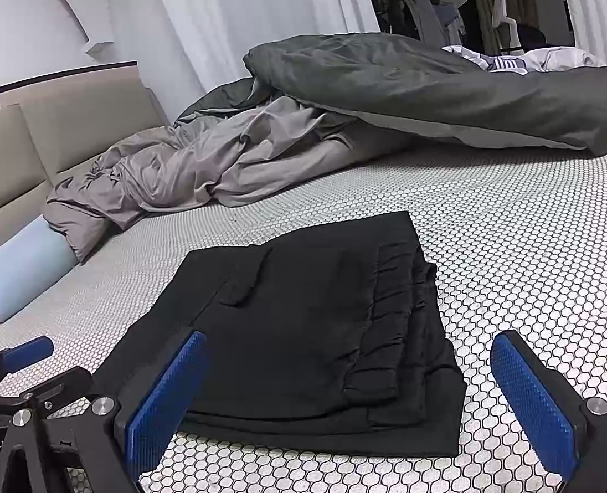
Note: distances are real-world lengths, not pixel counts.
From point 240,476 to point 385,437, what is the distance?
9.8 cm

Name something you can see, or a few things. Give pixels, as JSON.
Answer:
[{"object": "light blue bolster", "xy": [15, 272]}]

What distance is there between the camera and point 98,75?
1390 millimetres

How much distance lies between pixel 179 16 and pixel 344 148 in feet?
5.544

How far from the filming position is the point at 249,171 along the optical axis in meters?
0.749

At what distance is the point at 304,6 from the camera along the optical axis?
1.521 meters

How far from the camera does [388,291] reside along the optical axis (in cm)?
25.6

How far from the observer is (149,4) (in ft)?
5.091

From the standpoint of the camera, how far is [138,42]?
1671 millimetres

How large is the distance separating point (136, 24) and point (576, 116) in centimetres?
227.9

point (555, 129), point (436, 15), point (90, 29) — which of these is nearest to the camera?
point (555, 129)

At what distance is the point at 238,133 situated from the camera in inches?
30.77

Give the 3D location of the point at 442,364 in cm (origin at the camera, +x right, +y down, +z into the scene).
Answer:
(8.8, 7.7, 19.6)

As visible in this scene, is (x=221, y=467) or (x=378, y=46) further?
(x=378, y=46)

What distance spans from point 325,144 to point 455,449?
66.8 cm

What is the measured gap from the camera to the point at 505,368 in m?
0.092

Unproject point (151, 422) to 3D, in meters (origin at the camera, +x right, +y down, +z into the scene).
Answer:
(-0.039, 0.044, 0.071)

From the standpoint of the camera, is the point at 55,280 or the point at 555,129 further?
the point at 55,280
